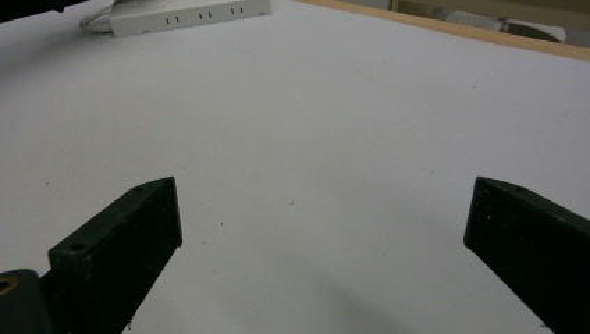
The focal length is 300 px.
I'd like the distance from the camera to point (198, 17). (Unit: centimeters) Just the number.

40.8

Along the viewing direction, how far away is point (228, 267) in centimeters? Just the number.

16.1

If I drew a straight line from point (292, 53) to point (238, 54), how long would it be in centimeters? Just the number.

6.2

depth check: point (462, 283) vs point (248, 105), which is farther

point (248, 105)

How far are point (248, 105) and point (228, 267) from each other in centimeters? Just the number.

15.5

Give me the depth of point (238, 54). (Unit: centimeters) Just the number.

34.4

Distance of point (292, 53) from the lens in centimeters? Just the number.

34.0

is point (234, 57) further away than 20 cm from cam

Yes.

